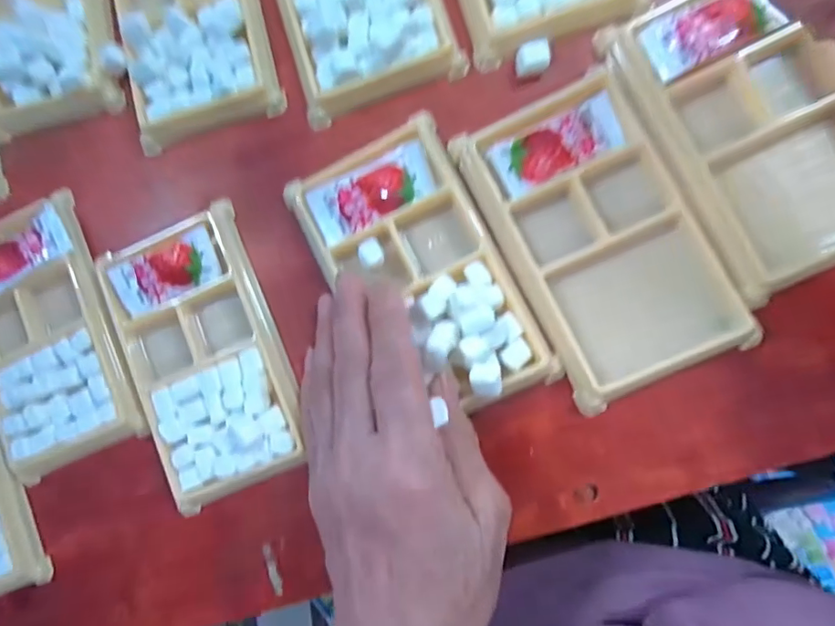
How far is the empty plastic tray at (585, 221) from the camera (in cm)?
22.8
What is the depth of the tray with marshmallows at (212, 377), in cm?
25.3
